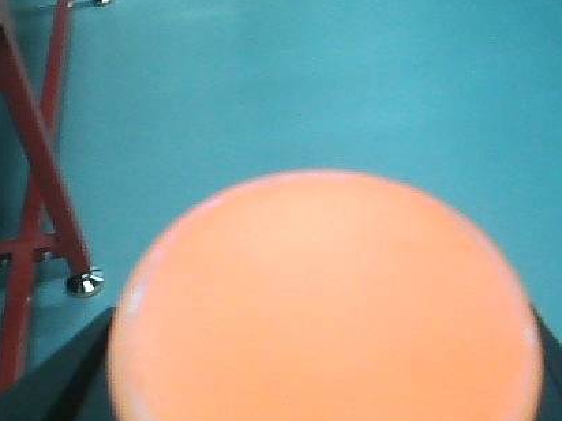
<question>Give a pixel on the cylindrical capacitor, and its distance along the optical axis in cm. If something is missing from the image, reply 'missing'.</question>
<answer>missing</answer>
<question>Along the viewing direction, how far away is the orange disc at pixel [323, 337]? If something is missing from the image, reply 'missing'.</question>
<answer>9 cm</answer>
